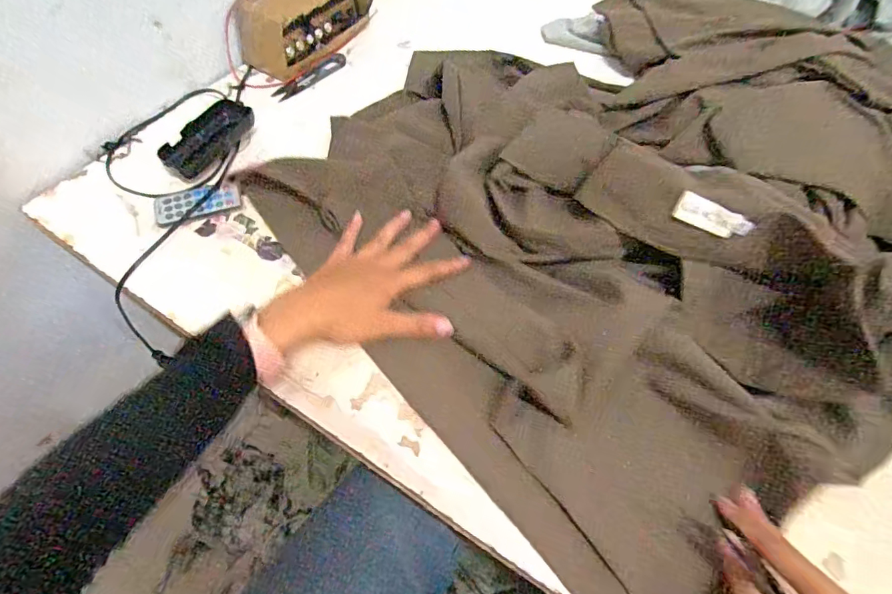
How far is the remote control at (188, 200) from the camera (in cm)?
47.5
